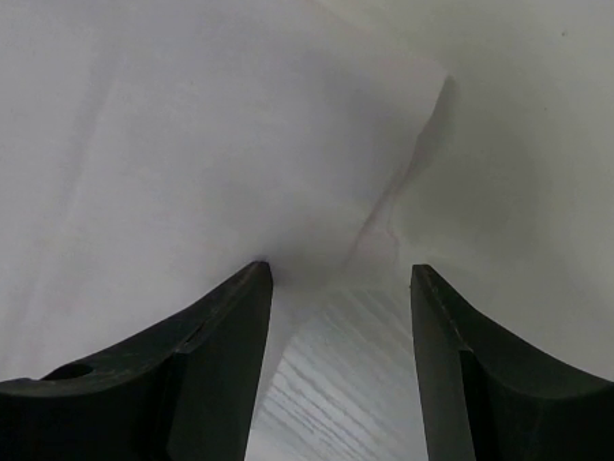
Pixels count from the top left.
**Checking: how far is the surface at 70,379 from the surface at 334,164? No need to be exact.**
around 10 centimetres

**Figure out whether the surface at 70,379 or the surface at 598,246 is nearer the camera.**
the surface at 70,379

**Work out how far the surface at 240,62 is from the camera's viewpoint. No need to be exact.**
around 14 centimetres

